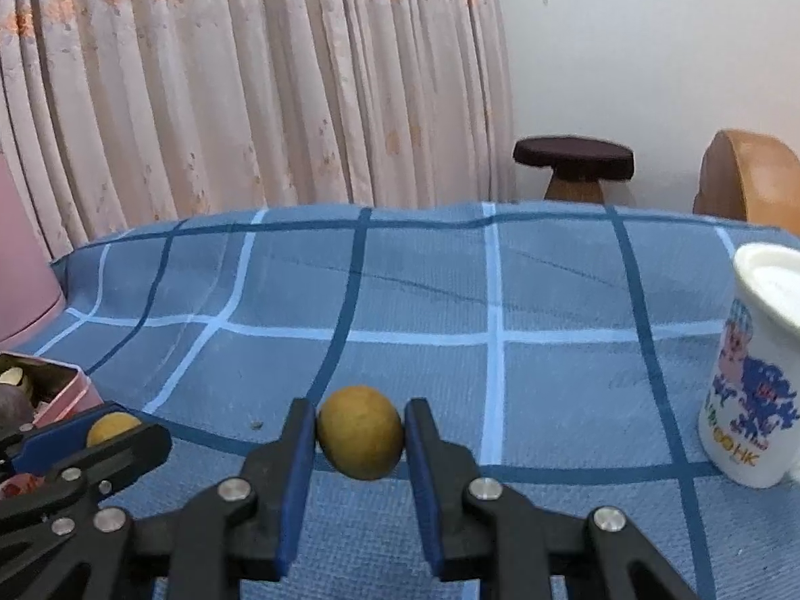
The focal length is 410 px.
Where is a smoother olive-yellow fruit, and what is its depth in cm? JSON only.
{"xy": [359, 432], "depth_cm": 11.0}
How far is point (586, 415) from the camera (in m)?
0.190
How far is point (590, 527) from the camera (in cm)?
6.3
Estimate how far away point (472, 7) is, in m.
1.698
